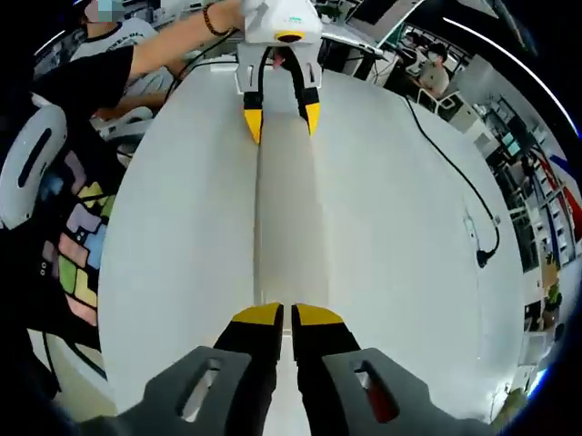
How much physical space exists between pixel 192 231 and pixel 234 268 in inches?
2.19

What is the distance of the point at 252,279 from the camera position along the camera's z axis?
0.536ft

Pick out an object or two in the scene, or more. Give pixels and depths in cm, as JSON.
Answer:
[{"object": "case", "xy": [284, 209], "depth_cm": 16.2}]

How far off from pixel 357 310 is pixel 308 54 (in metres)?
0.286

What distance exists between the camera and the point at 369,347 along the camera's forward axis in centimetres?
14.8

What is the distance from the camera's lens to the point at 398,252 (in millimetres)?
201

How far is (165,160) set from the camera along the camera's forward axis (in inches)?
7.78

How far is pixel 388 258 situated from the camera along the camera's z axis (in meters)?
0.195

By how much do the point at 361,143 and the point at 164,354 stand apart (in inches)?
14.60

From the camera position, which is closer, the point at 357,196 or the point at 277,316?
the point at 277,316

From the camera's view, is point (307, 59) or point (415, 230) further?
point (415, 230)

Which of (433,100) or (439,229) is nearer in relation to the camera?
(439,229)

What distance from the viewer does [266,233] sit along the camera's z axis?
0.488 ft

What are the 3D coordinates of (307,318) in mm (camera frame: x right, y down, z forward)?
(10, 50, 85)

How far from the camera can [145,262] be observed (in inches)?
5.81

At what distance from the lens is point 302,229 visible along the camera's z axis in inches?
5.79

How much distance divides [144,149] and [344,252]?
28.9cm

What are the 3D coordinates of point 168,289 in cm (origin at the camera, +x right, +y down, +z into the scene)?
(-11.0, 6.6, 14.3)
